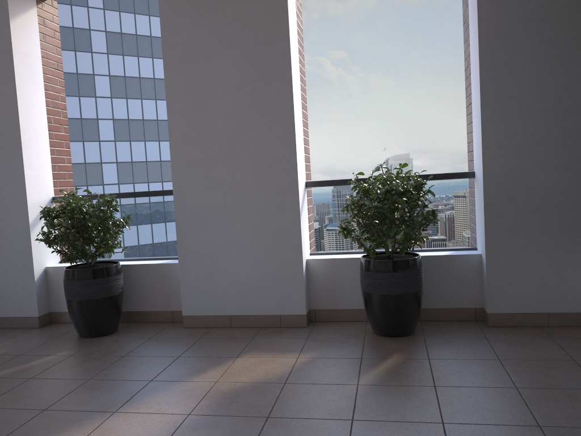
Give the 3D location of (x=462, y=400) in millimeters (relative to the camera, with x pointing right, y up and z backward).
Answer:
(837, -886, -2445)

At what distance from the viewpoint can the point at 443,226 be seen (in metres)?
3.90

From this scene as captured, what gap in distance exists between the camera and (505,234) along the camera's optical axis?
3494 millimetres

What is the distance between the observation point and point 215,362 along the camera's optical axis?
318 cm

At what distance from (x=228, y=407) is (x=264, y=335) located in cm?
116

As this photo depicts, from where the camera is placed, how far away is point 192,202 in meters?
3.92

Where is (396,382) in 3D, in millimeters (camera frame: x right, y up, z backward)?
(569, -884, -2707)

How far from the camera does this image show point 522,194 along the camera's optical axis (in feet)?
11.3

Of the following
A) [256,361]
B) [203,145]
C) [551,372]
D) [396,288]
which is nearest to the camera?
[551,372]

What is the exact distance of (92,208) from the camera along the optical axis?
4055 millimetres

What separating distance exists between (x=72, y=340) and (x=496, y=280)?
3.16m

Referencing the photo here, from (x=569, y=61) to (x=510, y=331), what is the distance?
1848 mm

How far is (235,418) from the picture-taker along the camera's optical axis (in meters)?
2.40

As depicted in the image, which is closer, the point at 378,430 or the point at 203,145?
the point at 378,430

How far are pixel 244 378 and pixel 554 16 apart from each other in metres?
3.04

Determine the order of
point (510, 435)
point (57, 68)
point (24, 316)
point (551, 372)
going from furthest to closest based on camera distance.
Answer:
1. point (57, 68)
2. point (24, 316)
3. point (551, 372)
4. point (510, 435)

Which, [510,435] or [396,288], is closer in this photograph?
[510,435]

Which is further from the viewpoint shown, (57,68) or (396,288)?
(57,68)

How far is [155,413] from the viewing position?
251cm

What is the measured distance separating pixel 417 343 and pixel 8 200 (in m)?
3.47

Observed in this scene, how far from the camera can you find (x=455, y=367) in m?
2.86

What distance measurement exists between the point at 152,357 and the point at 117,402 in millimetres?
681

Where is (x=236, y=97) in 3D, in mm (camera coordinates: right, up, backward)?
(-403, 901, -3779)
